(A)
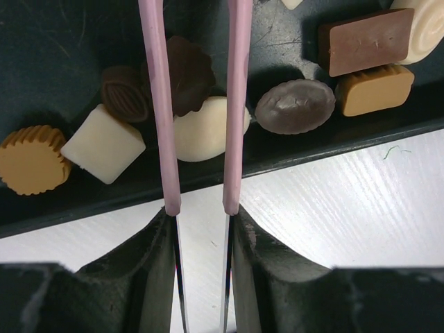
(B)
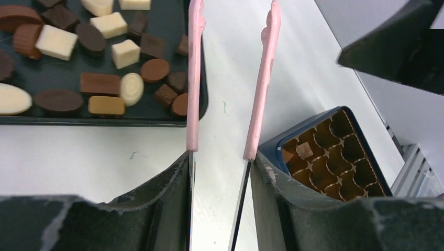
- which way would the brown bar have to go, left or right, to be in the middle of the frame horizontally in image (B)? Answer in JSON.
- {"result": "right"}
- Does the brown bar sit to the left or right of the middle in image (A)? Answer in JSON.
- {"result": "right"}
